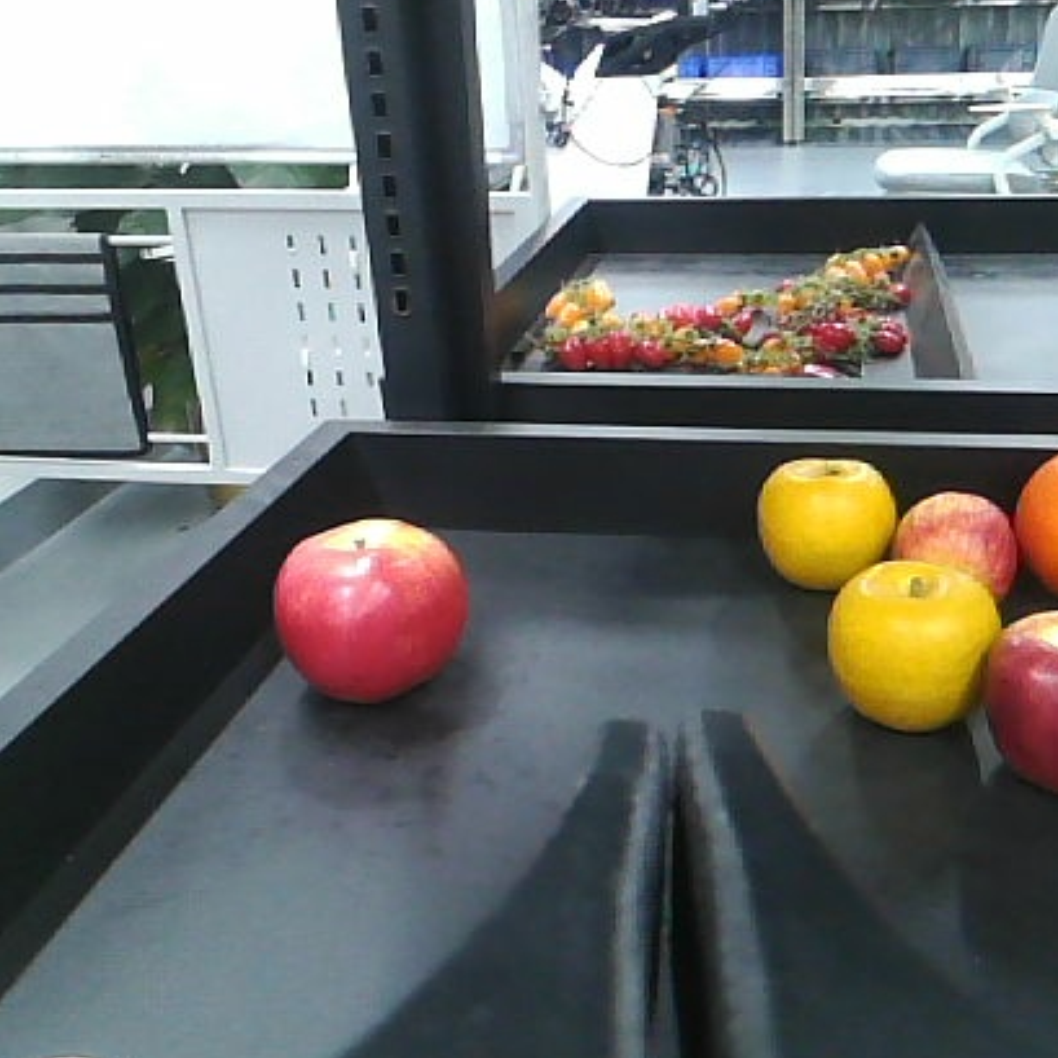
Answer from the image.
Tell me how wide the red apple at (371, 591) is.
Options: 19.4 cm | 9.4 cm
9.4 cm
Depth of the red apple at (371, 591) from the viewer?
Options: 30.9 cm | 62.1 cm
62.1 cm
